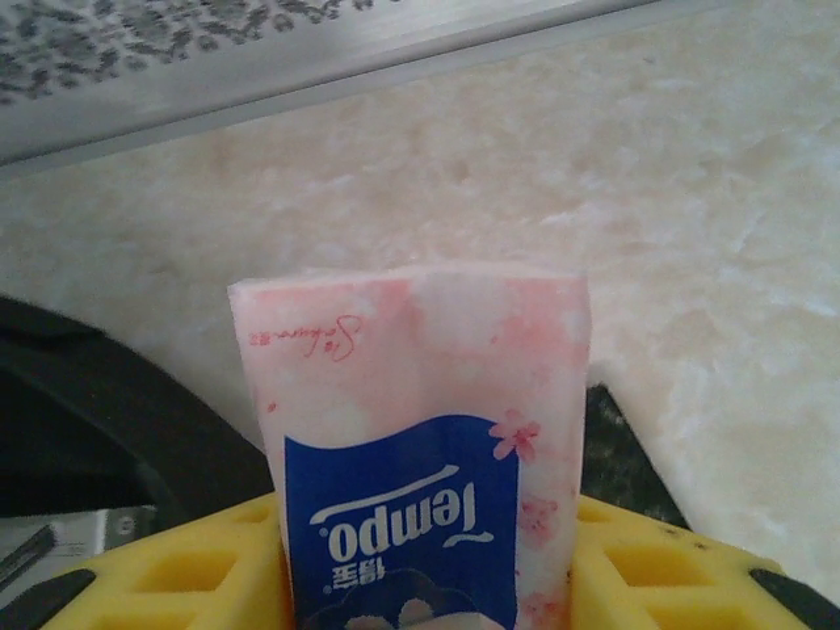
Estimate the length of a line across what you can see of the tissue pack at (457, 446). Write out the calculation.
Real span ≈ 4.2 cm
Endpoints: (265, 446), (582, 446)
Span in the image = 582 − 265 = 317 px
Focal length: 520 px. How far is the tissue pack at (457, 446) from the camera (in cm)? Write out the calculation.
Depth = focal length × real span ÷ span in the image = 520 × 4.2 ÷ 317 = 6.9 cm
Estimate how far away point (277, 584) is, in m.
0.070
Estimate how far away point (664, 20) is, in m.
0.354
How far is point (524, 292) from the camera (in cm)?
6.6
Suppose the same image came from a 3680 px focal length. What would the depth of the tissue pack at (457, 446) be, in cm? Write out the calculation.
Depth = focal length × real span ÷ span in the image = 3680 × 4.2 ÷ 317 = 48.8 cm
